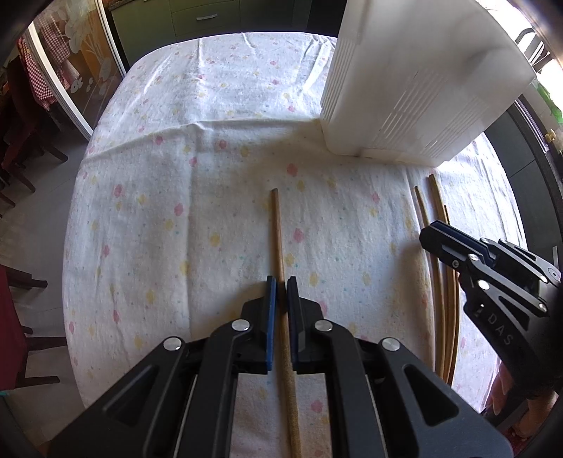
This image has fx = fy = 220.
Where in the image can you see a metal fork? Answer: I don't see any metal fork in this image.
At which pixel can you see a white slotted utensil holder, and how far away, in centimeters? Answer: (405,88), 9.0 cm
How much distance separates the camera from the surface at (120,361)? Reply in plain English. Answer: The surface at (120,361) sits 10.1 cm from the camera.
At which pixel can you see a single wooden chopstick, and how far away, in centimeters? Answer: (278,228), 14.1 cm
